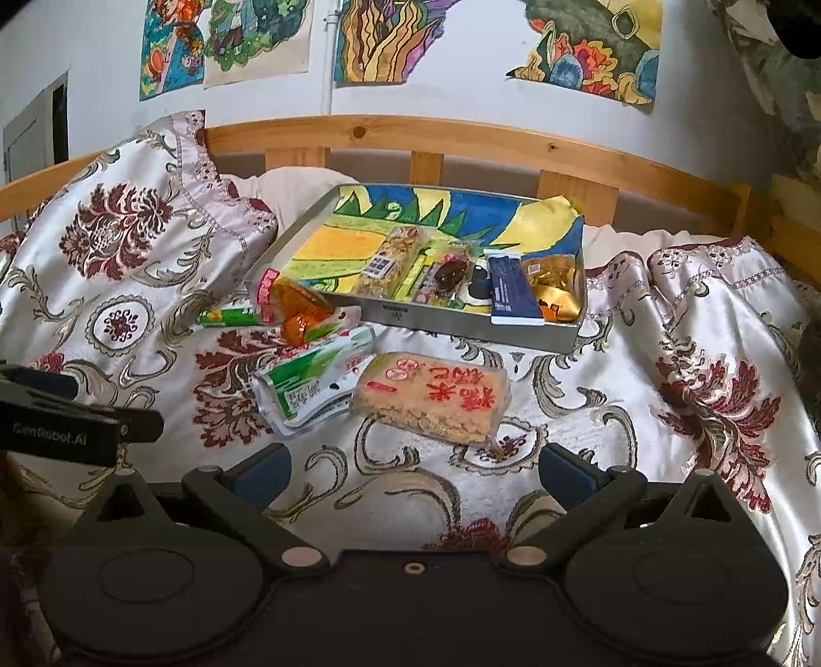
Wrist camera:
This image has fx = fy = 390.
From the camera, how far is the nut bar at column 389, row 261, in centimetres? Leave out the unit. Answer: 38.3
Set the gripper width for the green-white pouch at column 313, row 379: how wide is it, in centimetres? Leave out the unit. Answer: 5.0
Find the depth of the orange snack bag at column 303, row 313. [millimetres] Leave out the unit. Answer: 337
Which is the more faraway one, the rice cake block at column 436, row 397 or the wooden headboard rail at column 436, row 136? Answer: wooden headboard rail
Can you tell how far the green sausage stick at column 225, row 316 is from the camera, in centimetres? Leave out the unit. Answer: 36.0
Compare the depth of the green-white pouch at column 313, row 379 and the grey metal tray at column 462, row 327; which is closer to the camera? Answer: green-white pouch
